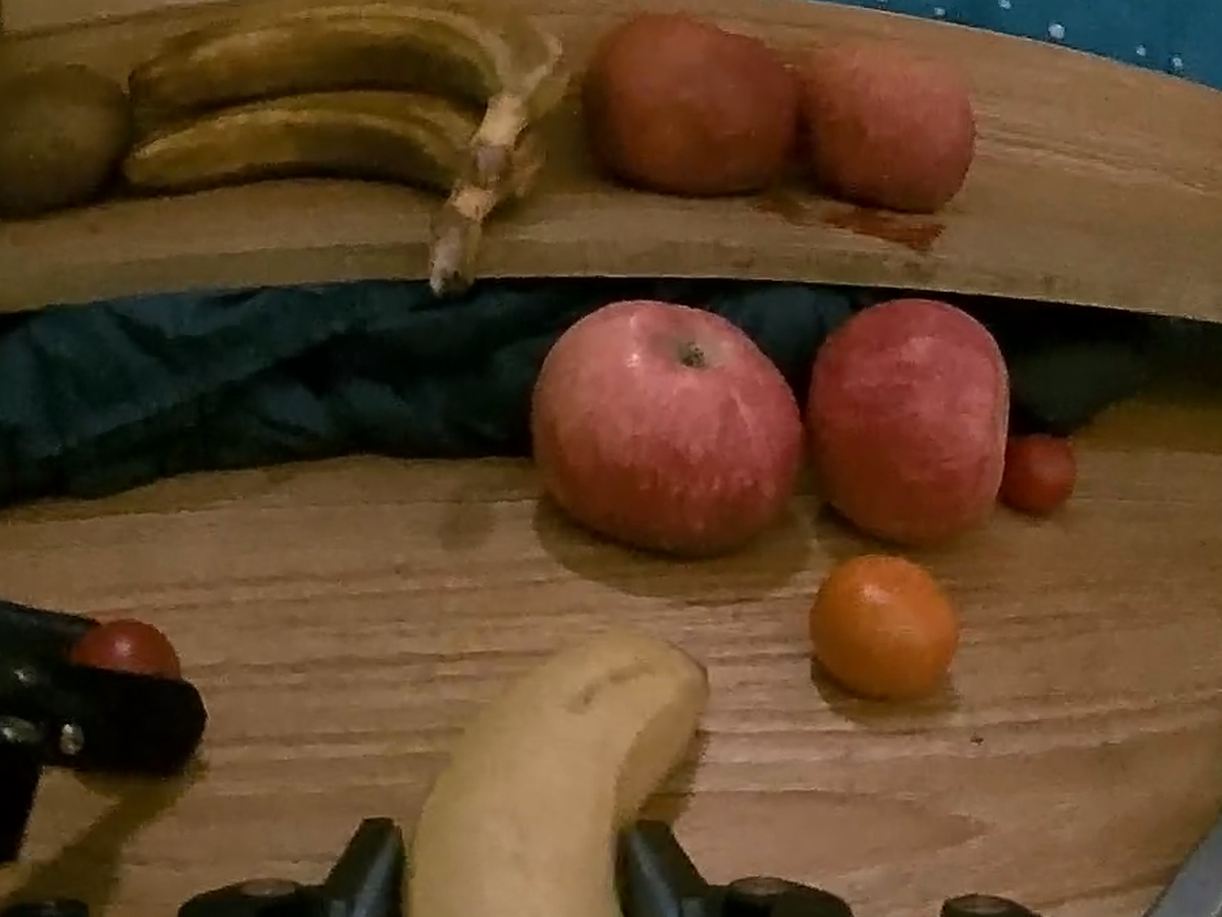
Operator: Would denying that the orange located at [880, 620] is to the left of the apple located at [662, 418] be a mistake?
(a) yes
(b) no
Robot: b
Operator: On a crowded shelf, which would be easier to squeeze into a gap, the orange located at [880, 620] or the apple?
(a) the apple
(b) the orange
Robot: b
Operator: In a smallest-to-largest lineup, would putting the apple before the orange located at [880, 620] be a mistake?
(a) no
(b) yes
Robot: b
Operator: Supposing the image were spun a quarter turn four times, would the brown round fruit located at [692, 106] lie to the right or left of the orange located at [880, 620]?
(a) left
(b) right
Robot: a
